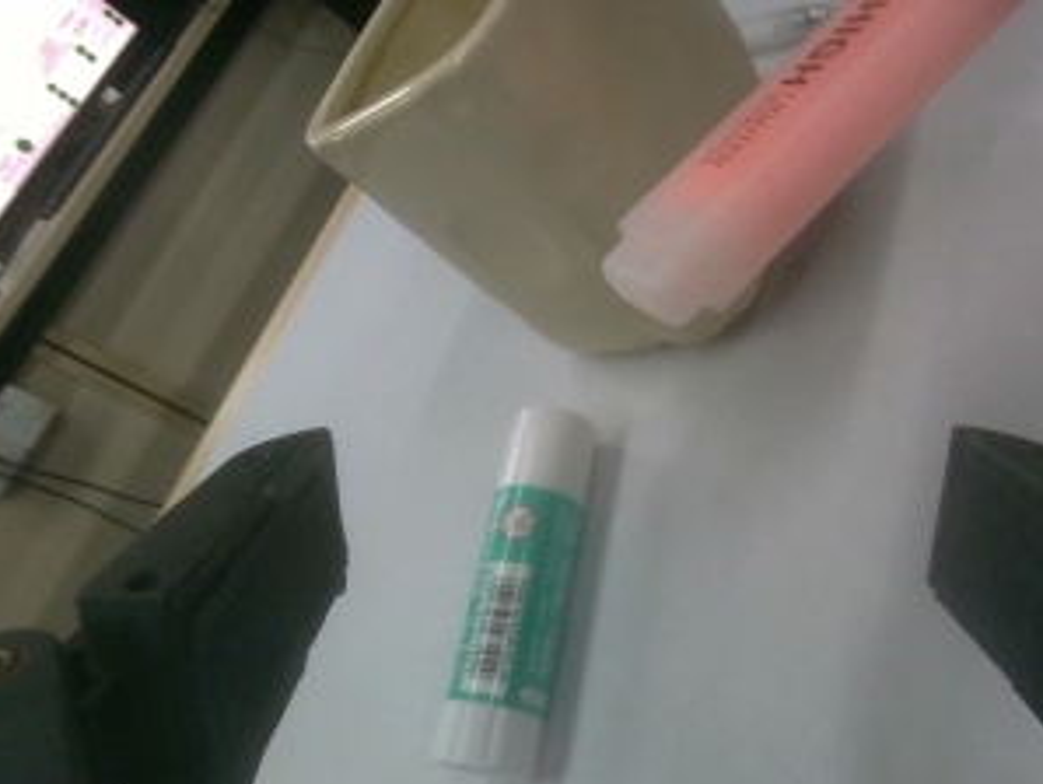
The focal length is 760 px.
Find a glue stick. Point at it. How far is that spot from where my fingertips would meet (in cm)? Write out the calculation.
Where the fingertips would meet: at (633, 463), depth ≈ 11.2 cm
Glue stick: at (495, 712), depth ≈ 17.7 cm
Ahead = object depth - fingertip depth = 17.7 - 11.2 = 6.5 cm
Right of the fingertips ≈ -2.6 cm
Down from the fingertips ≈ 6.2 cm
Straight-line distance = √(ahead² + right² + down²) = √(6.5² + (-2.6)² + 6.2²) = 9.4 cm
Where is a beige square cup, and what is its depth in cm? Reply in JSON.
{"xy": [516, 113], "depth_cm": 15.4}
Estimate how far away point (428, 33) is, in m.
0.213
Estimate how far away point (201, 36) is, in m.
1.228
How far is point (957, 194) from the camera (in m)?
0.189
